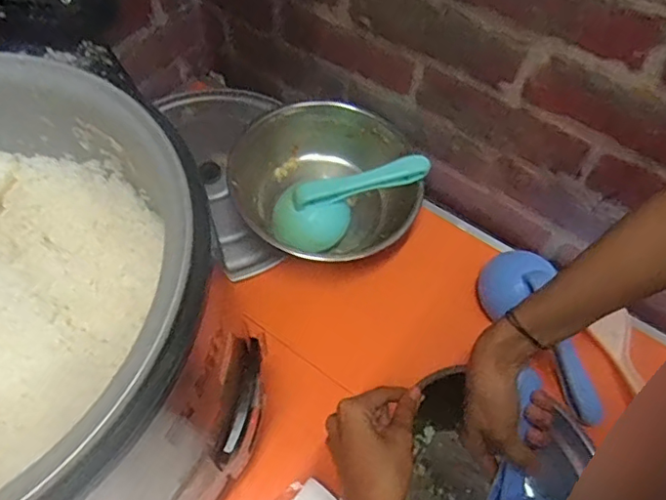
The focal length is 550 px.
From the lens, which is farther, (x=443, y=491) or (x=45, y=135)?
(x=443, y=491)

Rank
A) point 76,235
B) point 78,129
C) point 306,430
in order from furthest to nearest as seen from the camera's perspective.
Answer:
point 306,430
point 76,235
point 78,129

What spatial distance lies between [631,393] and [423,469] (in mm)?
269

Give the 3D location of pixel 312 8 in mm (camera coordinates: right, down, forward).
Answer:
(-26, -298, 677)

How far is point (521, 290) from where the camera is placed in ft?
2.031

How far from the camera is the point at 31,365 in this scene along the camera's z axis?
46.1 cm

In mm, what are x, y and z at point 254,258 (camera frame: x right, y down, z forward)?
(-101, 11, 708)

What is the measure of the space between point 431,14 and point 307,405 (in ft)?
1.465

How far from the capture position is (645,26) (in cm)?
44.2

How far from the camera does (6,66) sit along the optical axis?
40.9cm

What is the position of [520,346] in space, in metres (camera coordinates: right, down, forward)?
(0.152, 0.078, 0.446)

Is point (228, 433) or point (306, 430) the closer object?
point (228, 433)

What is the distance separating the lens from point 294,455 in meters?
0.613

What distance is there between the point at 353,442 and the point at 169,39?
0.720m

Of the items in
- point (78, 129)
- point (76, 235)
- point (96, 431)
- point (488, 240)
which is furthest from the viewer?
point (488, 240)

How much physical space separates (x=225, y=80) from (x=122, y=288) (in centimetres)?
52.5

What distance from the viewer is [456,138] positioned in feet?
2.199

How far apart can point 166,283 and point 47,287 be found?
21.2 cm

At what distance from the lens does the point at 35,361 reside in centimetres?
46.1

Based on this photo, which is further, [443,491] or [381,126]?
[381,126]

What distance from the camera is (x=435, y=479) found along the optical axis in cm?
52.9

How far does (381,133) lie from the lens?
73.4 centimetres

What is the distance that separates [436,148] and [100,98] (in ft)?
1.414
